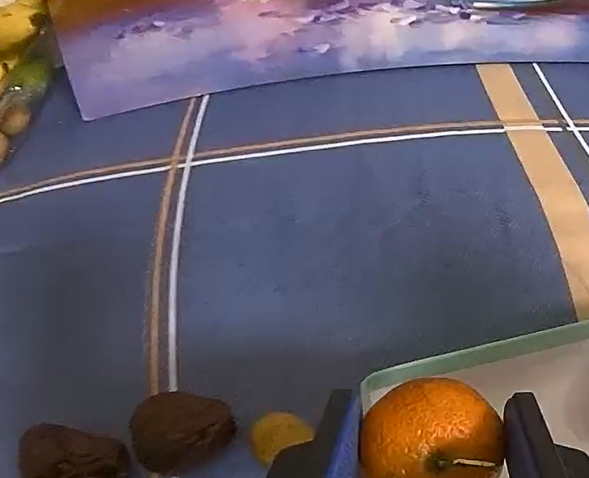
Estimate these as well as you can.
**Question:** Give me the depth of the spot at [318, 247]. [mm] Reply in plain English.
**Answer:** It's roughly 250 millimetres from the lens.

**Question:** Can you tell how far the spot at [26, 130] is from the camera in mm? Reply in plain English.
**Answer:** 370 millimetres or so.

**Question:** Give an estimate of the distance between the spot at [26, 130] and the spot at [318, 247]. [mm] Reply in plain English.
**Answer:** Looks like 282 millimetres.

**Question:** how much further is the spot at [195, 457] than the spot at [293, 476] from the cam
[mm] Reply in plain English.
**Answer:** It's 105 millimetres deeper.

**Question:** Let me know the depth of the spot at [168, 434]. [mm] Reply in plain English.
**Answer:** About 187 millimetres from the camera.

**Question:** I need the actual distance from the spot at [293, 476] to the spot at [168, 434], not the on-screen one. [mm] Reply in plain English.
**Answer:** Roughly 122 millimetres.

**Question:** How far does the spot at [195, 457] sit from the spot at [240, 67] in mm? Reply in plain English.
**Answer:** About 249 millimetres, straight-line.

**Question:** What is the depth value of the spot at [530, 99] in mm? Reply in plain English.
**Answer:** Somewhere near 295 millimetres.

